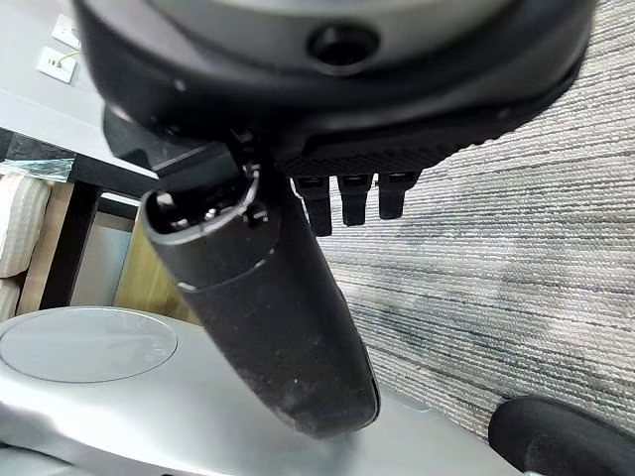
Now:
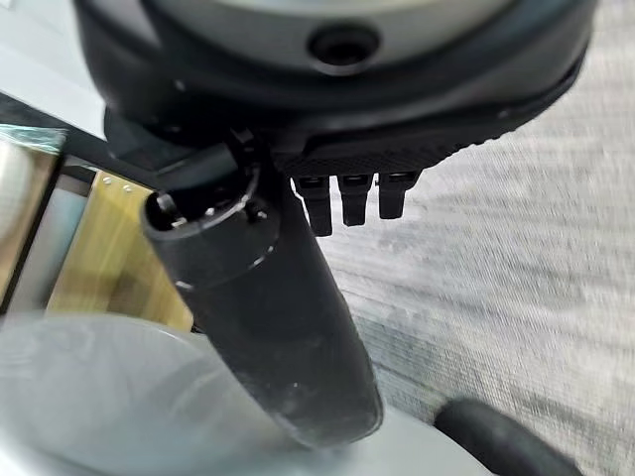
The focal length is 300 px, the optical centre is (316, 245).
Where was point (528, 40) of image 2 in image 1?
on the gripper
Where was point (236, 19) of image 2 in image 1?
on the gripper
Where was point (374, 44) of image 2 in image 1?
on the gripper
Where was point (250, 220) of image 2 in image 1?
on the gripper
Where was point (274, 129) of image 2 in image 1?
on the gripper
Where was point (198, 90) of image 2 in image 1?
on the gripper
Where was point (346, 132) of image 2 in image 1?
on the gripper
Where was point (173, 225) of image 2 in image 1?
on the gripper
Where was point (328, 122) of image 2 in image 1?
on the gripper
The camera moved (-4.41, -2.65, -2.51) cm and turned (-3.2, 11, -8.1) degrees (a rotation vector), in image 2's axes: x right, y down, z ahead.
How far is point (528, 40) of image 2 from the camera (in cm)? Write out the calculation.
Same point in image 1: it moves with the camera, so can't triangulate
Estimated depth ≈ 4.3 cm
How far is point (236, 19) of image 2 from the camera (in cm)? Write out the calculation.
Same point in image 1: it moves with the camera, so can't triangulate
Estimated depth ≈ 4.0 cm
